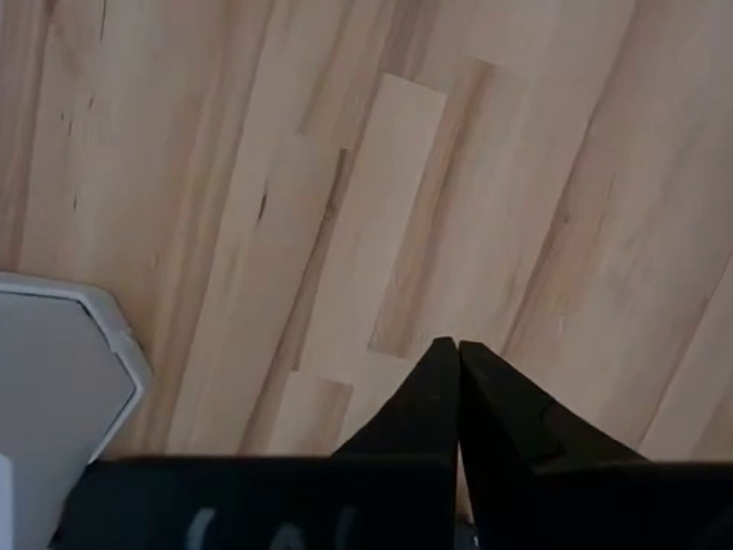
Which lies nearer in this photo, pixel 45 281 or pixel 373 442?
pixel 373 442

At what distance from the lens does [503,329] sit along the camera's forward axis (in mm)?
344

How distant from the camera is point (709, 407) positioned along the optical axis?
36.2cm

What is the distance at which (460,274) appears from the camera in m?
0.333

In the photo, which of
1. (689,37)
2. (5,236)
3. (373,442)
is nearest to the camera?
(373,442)

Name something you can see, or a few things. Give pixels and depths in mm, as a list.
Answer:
- white hexagonal pot (19,384): 243 mm

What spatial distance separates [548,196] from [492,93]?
0.250ft

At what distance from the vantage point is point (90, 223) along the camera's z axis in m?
0.326

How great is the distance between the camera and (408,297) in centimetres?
33.8

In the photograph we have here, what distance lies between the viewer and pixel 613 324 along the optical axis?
0.343m

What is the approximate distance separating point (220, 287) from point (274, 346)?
53 mm

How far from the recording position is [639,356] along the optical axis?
1.148 feet

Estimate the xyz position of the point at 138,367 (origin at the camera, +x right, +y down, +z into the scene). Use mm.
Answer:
(-145, 59, 332)

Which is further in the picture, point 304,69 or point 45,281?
point 45,281

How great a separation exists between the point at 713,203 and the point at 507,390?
13.24 inches

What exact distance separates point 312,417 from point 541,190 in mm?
226

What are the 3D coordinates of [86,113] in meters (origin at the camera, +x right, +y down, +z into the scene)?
(-0.164, -0.095, 0.309)

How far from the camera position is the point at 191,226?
326 millimetres
